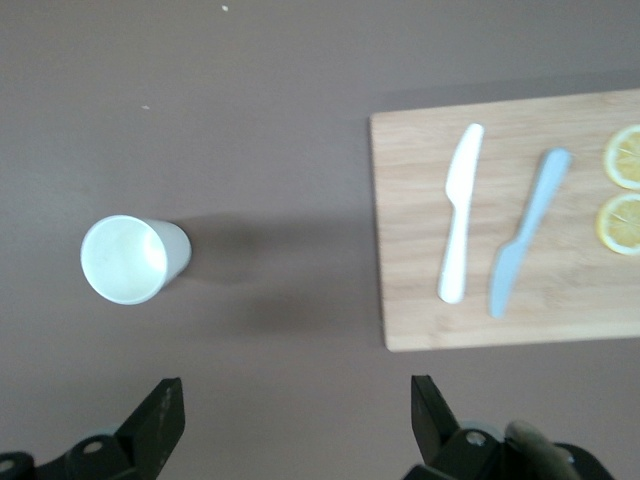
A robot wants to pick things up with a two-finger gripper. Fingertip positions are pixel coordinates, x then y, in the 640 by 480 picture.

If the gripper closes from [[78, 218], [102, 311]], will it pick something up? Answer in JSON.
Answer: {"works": false, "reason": "slips"}

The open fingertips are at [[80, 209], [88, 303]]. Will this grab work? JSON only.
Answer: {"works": false, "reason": "misses"}

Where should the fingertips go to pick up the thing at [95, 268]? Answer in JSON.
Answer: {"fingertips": [[127, 208], [156, 301]]}

